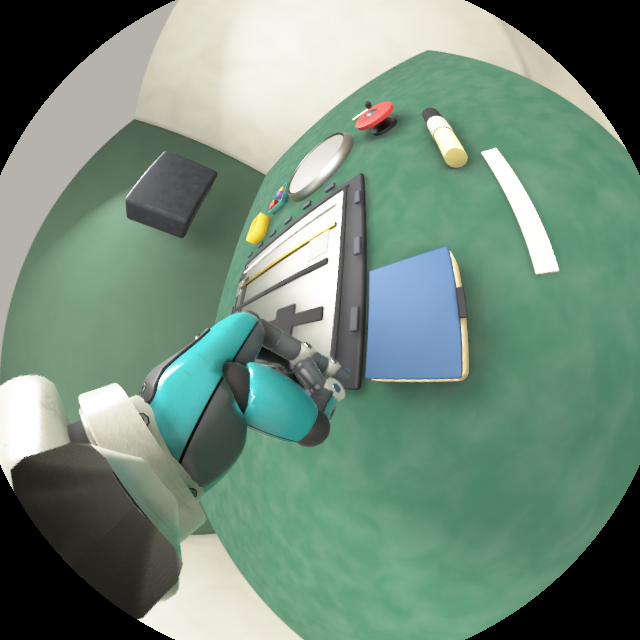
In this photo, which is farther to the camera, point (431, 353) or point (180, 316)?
point (180, 316)

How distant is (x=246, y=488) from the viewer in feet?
0.99

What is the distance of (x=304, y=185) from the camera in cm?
41.4

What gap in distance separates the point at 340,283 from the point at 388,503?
0.768ft

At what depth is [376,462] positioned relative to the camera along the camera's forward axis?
15.6 cm

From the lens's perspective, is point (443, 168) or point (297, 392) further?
point (443, 168)

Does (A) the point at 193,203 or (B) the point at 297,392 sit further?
(A) the point at 193,203

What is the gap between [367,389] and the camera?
0.19m

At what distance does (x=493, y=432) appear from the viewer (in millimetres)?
96

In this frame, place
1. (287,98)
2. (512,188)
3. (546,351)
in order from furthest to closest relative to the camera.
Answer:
(287,98)
(512,188)
(546,351)

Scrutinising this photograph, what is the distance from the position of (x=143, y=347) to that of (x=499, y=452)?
63.96 inches

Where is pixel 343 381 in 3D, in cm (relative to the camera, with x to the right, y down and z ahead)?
(1.2, 3.2, 10.8)

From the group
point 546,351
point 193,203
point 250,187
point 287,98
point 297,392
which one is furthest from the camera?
point 250,187

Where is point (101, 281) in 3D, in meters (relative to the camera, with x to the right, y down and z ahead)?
(-1.483, -0.261, 0.868)

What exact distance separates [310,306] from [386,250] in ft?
0.39

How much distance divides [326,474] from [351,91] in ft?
7.05

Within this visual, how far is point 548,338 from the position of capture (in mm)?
82

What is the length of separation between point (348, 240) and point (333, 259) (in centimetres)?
3.2

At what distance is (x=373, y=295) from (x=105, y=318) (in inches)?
63.77

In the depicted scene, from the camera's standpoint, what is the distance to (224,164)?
1.59 m

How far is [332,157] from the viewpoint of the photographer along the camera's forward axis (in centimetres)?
35.7

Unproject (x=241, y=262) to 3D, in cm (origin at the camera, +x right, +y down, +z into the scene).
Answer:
(-27.1, -19.9, 67.9)

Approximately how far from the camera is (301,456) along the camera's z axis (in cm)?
22.6
